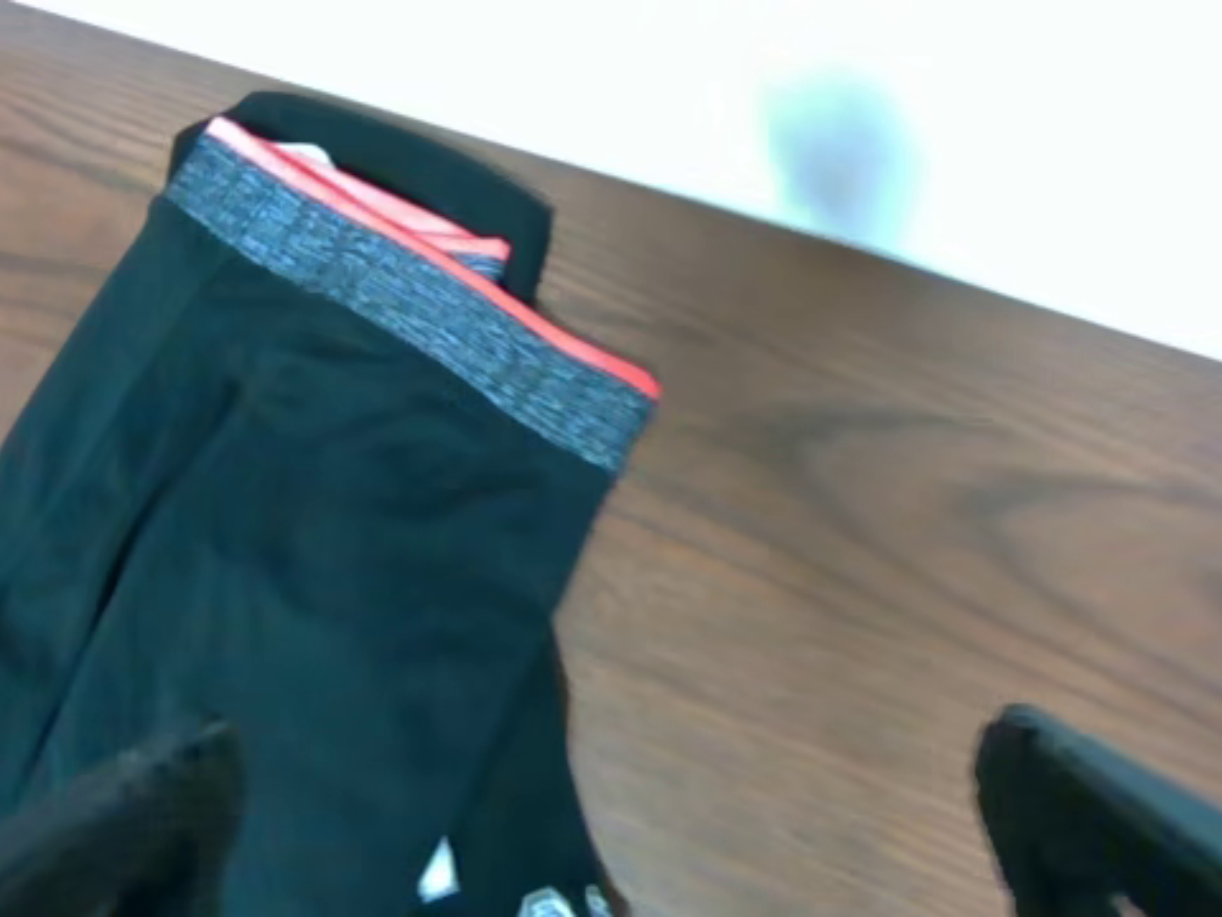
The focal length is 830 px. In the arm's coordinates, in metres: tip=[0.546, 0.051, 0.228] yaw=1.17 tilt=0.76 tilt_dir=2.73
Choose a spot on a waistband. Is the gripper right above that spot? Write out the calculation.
Waistband: at (281, 215)
Where the gripper would land: (601, 730)
Gap right in the picture ≈ -0.135 m
Gap up in the picture ≈ 0.204 m
Picture right, in the arm's axes = (cos(yaw), sin(yaw)) = (cos(1.17), sin(1.17)) = (0.390, 0.921)
Picture up, in the arm's axes = (-sin(yaw), cos(yaw)) = (-0.921, 0.390)
Move = gap right * picture right + gap up * picture up = -0.135 * (0.390, 0.921) + 0.204 * (-0.921, 0.390) = (-0.241, -0.045) m
Goal = tip + move = (0.546, 0.051) + (-0.241, -0.045) = (0.305, 0.006) m
Length of the move = sqrt((-0.241)^2 + (-0.045)^2) = 0.245 m
Lined up (within 0.02 m)? 0.245 >= 0.02, so no
